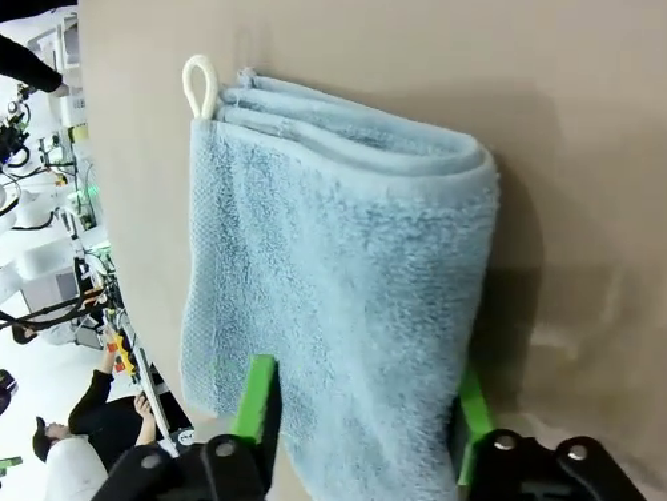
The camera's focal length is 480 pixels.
Prompt: Distance of the point at x=414, y=351 relative to the point at x=64, y=49? Give it in m.
Response: 1.856

Prompt: How far is the point at x=408, y=136 to the point at x=425, y=292? Give it in m.
Response: 0.045

Prompt: At what distance from the camera does the point at x=414, y=351 appear? Give it in m.
Response: 0.117

Prompt: How far do you reckon the point at x=132, y=484 is from the point at x=165, y=372? Give it in m.
Response: 0.622

Prompt: Is the distance from the camera to the point at x=165, y=372 greater than the distance to the point at x=412, y=97? (yes/no)
Response: yes

Prompt: What's the range from the camera to the point at x=64, y=49? Give it in m.
Response: 1.476

Prompt: Would the point at x=132, y=484 be farther from the viewpoint than the point at x=425, y=292? (yes/no)
Response: no

